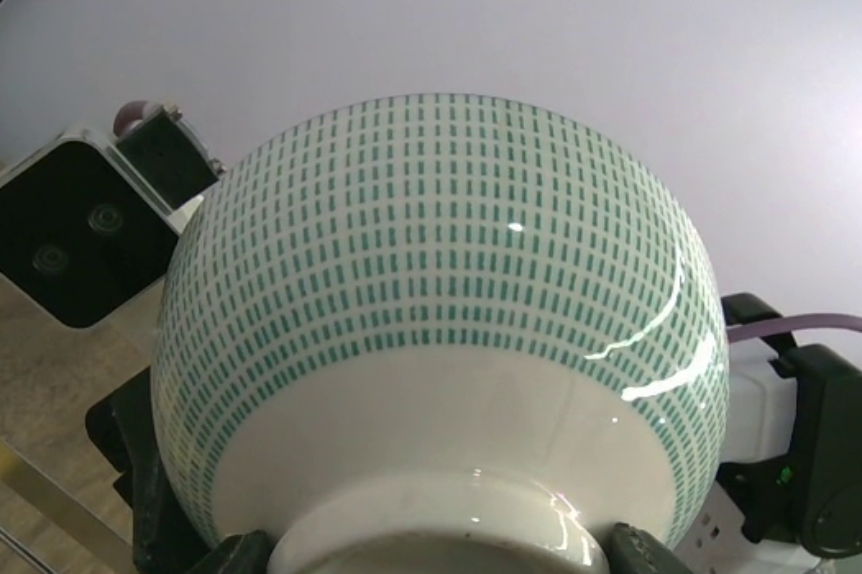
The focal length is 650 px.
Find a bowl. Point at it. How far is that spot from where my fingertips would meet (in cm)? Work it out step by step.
Where the fingertips would meet: pixel (439, 572), depth ≈ 9.5 cm
Bowl: pixel (440, 361), depth ≈ 8.1 cm
Forward = object depth − fingertip depth = 8.1 − 9.5 = -1.4 cm
Right of the fingertips ≈ 0.0 cm
Down from the fingertips ≈ -3.2 cm
Straight-line distance = √(forward² + right² + down²) = √((-1.4)² + 0.0² + (-3.2)²) = 3.5 cm
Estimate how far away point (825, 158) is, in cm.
63.6
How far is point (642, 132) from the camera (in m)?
0.63
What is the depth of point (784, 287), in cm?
68.7
